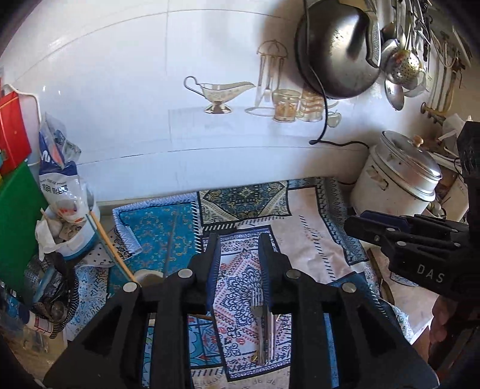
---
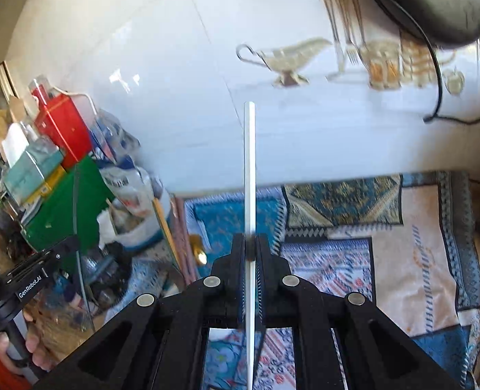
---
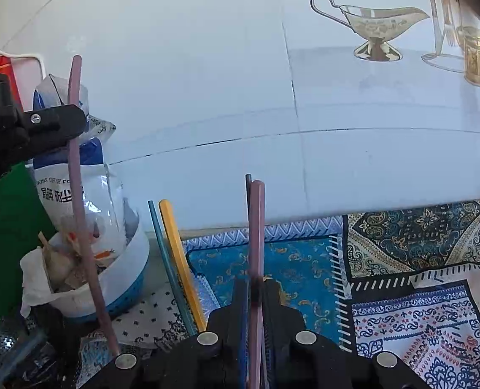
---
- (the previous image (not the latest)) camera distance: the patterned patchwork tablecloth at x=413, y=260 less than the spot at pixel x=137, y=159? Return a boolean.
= true
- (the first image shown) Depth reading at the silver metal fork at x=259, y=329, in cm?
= 27.4
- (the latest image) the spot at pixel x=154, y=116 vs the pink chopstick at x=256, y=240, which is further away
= spot at pixel x=154, y=116
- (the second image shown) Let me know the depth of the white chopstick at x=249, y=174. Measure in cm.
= 12.9
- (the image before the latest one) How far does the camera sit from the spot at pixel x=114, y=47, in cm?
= 27.1
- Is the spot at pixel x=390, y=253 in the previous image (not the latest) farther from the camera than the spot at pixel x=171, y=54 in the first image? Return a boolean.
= true
